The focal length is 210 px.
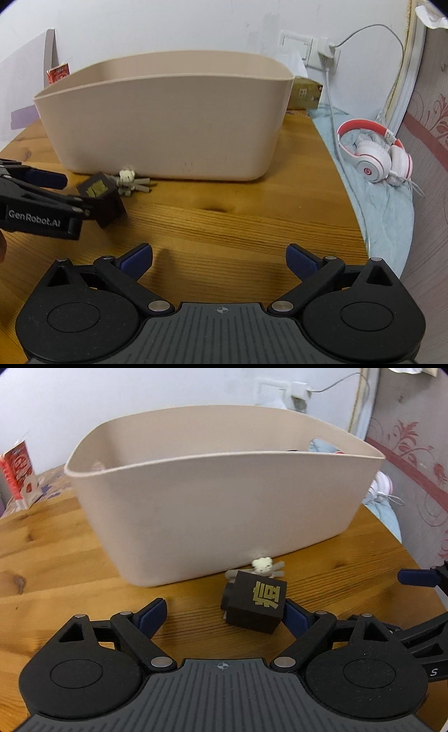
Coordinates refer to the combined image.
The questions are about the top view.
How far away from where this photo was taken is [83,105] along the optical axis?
0.463ft

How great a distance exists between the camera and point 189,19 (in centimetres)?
40.6

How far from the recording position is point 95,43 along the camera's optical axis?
0.445 m

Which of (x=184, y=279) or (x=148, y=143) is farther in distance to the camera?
(x=148, y=143)

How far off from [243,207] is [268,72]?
8.00 inches

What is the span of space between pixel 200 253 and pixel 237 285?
41 millimetres

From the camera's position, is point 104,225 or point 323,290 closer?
point 323,290

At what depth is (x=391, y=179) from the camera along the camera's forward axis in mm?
333

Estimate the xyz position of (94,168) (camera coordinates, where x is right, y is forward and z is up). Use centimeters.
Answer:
(-14.7, 20.5, 3.2)

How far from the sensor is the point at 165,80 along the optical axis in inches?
5.18

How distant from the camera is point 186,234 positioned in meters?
0.179

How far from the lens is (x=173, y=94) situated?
5.57 inches

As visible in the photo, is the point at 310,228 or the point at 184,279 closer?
the point at 184,279

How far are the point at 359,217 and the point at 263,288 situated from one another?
28.7 cm

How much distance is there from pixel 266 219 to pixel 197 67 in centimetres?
26.3

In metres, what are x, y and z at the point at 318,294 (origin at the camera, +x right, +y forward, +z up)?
(0.035, 0.065, -0.036)

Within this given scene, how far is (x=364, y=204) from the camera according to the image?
346 mm

